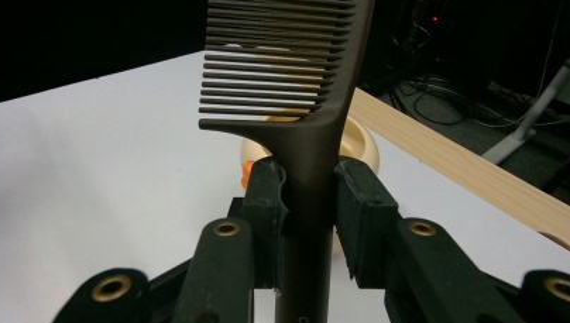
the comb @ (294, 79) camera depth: 84 mm
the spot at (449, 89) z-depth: 1696 mm
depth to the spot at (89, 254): 255 mm
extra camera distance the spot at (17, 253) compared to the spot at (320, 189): 166 mm
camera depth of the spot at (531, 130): 1394 mm
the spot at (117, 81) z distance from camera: 459 mm
